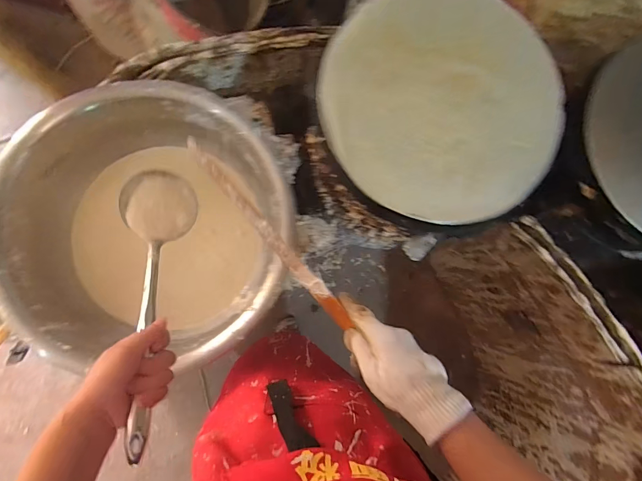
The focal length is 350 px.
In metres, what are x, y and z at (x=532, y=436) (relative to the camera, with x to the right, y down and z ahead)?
(0.610, 0.568, 1.002)

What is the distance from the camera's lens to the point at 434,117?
56.7 cm

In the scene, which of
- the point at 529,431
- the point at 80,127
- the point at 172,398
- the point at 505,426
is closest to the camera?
the point at 80,127

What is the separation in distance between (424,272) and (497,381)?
45.8 centimetres

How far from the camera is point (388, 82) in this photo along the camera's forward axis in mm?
558

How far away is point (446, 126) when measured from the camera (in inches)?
22.33

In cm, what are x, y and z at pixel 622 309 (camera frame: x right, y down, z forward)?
(71.4, 16.7, 84.3)

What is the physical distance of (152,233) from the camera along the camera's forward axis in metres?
0.470

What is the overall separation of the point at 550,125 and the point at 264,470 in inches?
24.99

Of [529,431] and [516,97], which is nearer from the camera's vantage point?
[516,97]

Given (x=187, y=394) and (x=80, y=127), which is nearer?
(x=80, y=127)

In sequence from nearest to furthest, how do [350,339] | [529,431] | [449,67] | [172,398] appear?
[350,339] → [449,67] → [529,431] → [172,398]

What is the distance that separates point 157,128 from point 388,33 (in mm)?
466

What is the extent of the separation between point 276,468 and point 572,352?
2.614 feet

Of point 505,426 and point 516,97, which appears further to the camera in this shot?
point 505,426

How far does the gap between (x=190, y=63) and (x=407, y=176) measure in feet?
1.680

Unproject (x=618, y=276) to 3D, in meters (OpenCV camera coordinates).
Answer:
(0.699, 0.088, 0.841)

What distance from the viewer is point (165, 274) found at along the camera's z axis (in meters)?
0.706

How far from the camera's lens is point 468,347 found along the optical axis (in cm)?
136.8

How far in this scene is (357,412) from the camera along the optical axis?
47.1cm

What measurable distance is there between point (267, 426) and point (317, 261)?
1.015m

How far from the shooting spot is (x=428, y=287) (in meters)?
1.423

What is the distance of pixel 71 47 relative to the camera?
1443 millimetres
